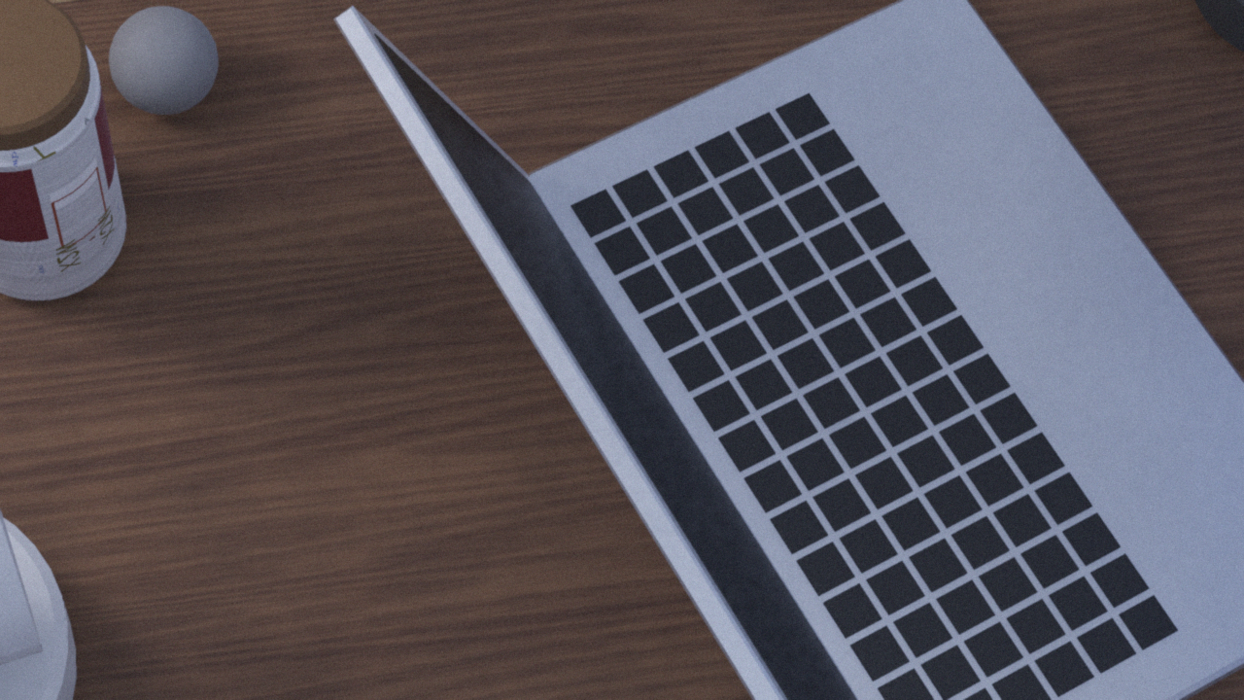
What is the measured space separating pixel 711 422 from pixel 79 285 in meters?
0.249

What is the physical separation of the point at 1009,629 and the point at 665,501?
0.218 m

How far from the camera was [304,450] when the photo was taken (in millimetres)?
1078

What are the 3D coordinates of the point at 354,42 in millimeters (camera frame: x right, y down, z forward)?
(-89, -103, 946)

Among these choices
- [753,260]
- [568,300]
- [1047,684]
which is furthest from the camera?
[753,260]

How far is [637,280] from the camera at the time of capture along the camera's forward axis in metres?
1.105

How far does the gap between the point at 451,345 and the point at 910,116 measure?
21.0cm

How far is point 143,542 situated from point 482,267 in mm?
172

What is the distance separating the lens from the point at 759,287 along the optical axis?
1.107m

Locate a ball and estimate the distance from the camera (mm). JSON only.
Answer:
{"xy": [163, 60], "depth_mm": 1104}

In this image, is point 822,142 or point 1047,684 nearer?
point 1047,684

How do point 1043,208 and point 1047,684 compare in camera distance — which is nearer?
point 1047,684

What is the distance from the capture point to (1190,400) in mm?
1098

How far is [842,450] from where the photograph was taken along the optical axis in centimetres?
107.8

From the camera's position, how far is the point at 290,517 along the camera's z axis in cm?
106.6

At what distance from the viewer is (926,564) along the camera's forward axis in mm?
1060

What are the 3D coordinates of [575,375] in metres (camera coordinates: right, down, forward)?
(-0.015, 0.008, 0.895)

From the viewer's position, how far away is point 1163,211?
1.149 meters
